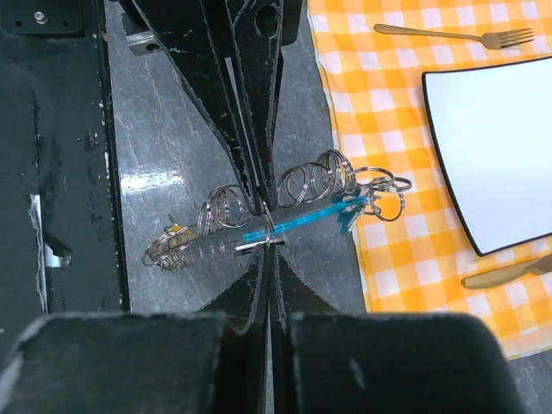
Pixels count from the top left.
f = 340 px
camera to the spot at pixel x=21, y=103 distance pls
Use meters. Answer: That's 0.31 meters.
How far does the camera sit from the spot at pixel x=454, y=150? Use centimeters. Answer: Close to 38 centimeters.
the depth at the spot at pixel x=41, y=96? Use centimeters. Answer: 32 centimeters from the camera.
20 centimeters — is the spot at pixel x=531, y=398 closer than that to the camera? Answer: no
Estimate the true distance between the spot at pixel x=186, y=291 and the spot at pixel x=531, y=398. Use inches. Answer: 15 inches
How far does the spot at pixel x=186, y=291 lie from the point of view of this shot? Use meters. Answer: It's 0.32 meters away.
